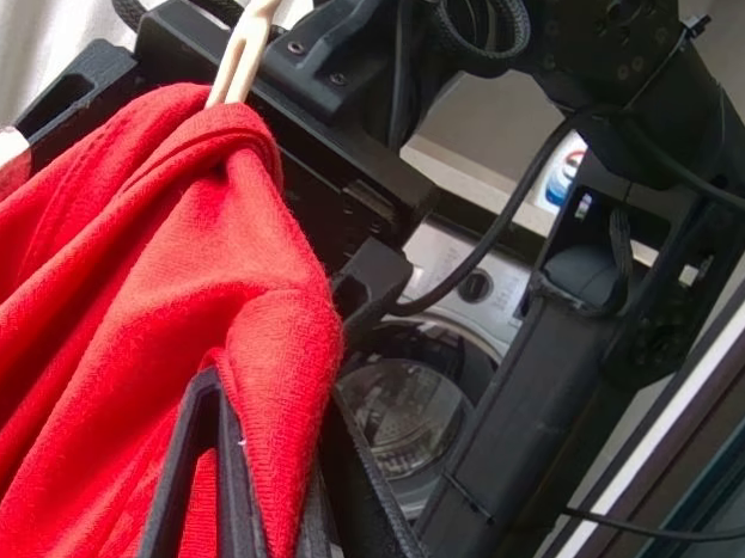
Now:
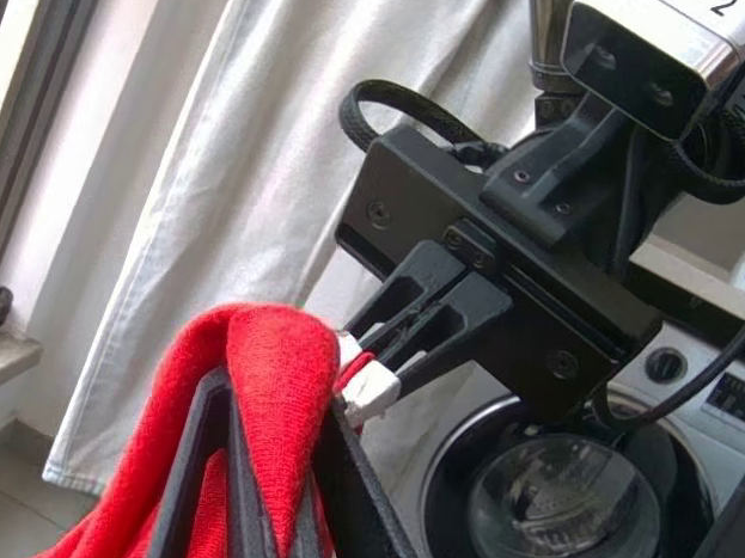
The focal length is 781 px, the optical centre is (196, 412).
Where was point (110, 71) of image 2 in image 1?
out of view
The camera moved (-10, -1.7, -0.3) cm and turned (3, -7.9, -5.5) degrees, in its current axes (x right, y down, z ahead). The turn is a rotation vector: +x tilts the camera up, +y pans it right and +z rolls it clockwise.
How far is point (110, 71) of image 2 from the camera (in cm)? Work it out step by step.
Same point in image 1: out of view, so can't triangulate
Depth: about 127.2 cm
